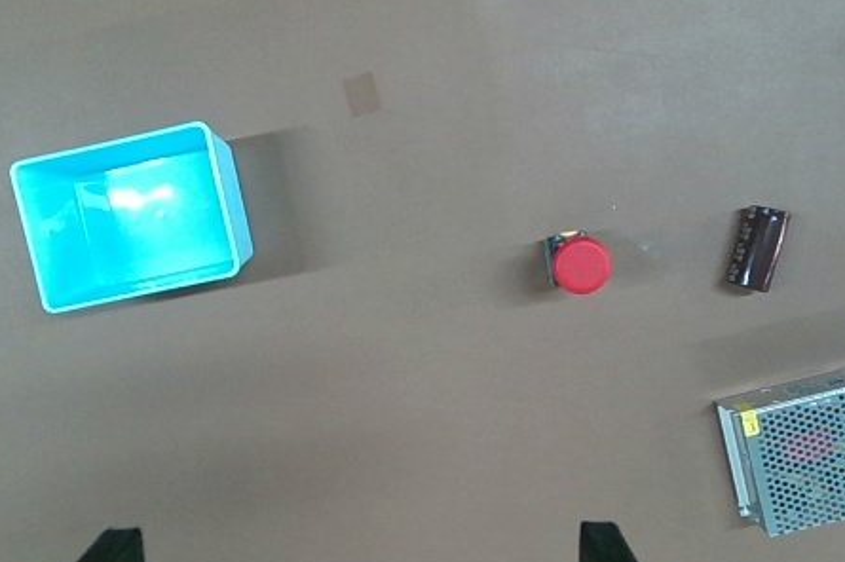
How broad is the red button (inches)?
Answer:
Around 1.5 inches
